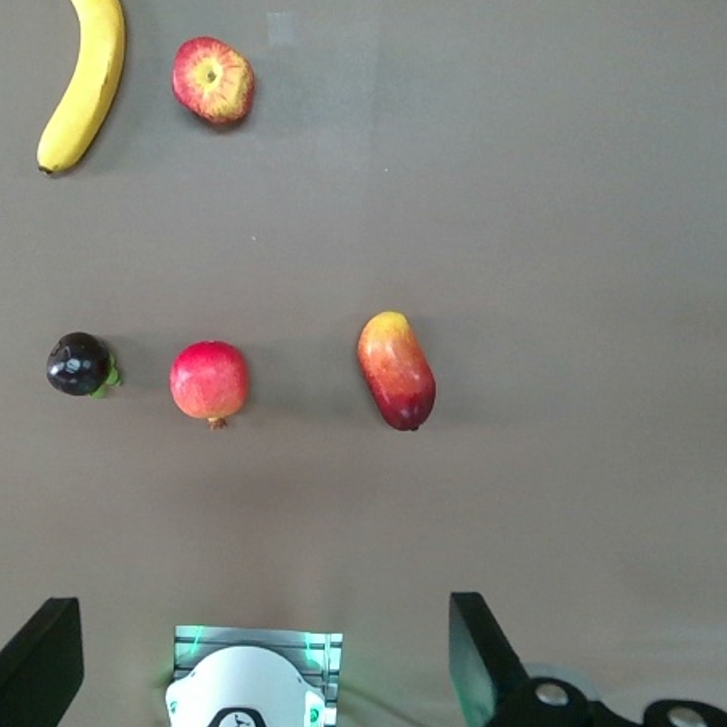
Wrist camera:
Operator: Quick one: gripper-relative move to the pomegranate, all three components, in cm? No need to be exact. Number only. Use signs: + is right and up and forward.
Robot: (-8, 2, 43)
